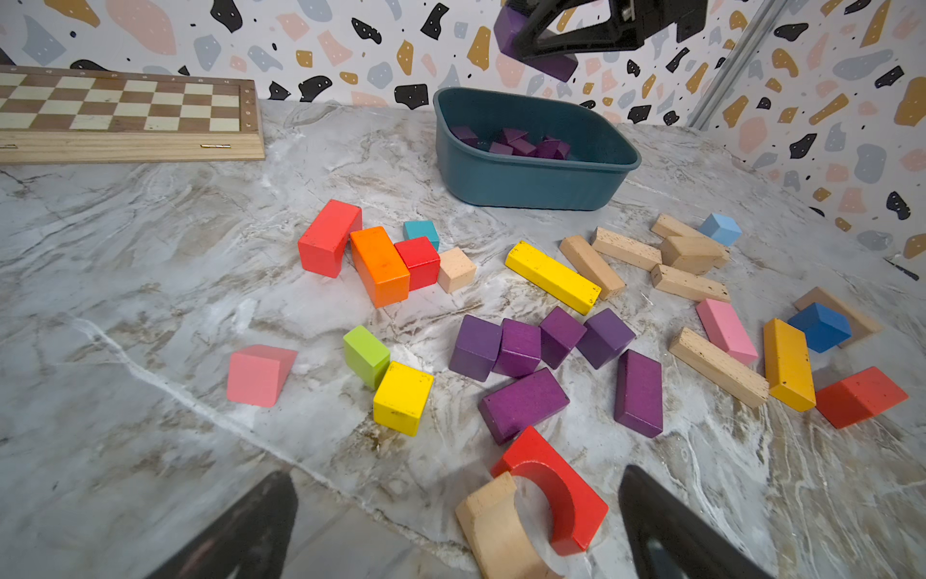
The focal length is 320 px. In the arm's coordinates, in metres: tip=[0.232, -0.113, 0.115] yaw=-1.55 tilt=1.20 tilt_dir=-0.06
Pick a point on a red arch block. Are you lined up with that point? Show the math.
Red arch block: at (532, 461)
Spot straight below the gripper: (418, 542)
Error right in the picture: about 0.059 m
Error up in the picture: about 0.033 m
Picture right, in the arm's axes = (cos(yaw), sin(yaw)) = (cos(-1.55), sin(-1.55)) = (0.021, -1.000)
Picture up, in the arm's axes = (-sin(yaw), cos(yaw)) = (1.000, 0.021)
Move = error right * picture right + error up * picture up = 0.059 * (0.021, -1.000) + 0.033 * (1.000, 0.021) = (0.034, -0.058) m
Goal = tip + move = (0.232, -0.113) + (0.034, -0.058) = (0.266, -0.171) m
Distance to move = sqrt(0.034^2 + (-0.058)^2) = 0.067 m
Lined up (within 0.02 m)? 0.067 >= 0.02, so no
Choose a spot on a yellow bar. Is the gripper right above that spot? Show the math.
Yellow bar: at (538, 268)
Spot straight below the gripper: (418, 542)
Error right in the picture: about 0.097 m
Error up in the picture: about 0.201 m
Picture right, in the arm's axes = (cos(yaw), sin(yaw)) = (cos(-1.55), sin(-1.55)) = (0.021, -1.000)
Picture up, in the arm's axes = (-sin(yaw), cos(yaw)) = (1.000, 0.021)
Move = error right * picture right + error up * picture up = 0.097 * (0.021, -1.000) + 0.201 * (1.000, 0.021) = (0.203, -0.093) m
Goal = tip + move = (0.232, -0.113) + (0.203, -0.093) = (0.435, -0.206) m
Distance to move = sqrt(0.203^2 + (-0.093)^2) = 0.223 m
Lined up (within 0.02 m)? 0.223 >= 0.02, so no
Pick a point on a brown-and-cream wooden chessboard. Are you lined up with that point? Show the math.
Brown-and-cream wooden chessboard: at (72, 115)
Spot straight below the gripper: (418, 542)
Error right in the picture: about -0.334 m
Error up in the picture: about 0.284 m
Picture right, in the arm's axes = (cos(yaw), sin(yaw)) = (cos(-1.55), sin(-1.55)) = (0.021, -1.000)
Picture up, in the arm's axes = (-sin(yaw), cos(yaw)) = (1.000, 0.021)
Move = error right * picture right + error up * picture up = -0.334 * (0.021, -1.000) + 0.284 * (1.000, 0.021) = (0.277, 0.340) m
Goal = tip + move = (0.232, -0.113) + (0.277, 0.340) = (0.509, 0.227) m
Distance to move = sqrt(0.277^2 + 0.340^2) = 0.439 m
Lined up (within 0.02 m)? 0.439 >= 0.02, so no
